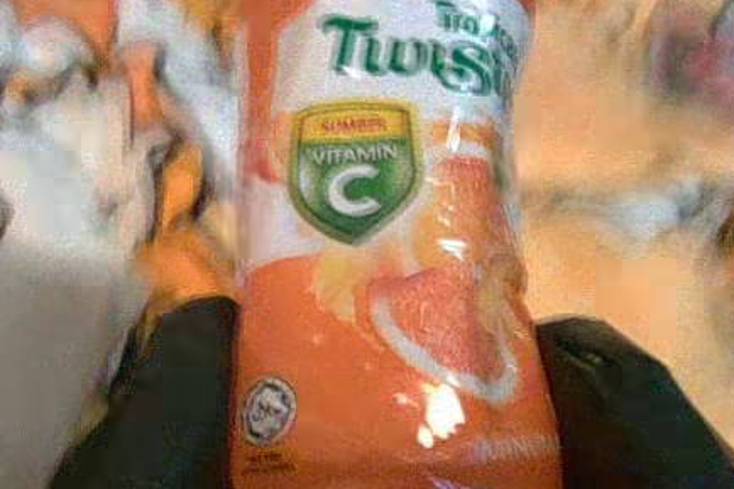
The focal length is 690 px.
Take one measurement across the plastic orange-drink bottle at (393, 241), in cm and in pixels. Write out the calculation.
Physical size ≈ 3.6 cm
Edge pixels: (242, 243), (516, 240)
Size in pixels = √((516 - 242)² + (243 - 240)²) = 274 px
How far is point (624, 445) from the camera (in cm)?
6.8
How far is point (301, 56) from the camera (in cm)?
9.6
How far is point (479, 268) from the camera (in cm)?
8.2
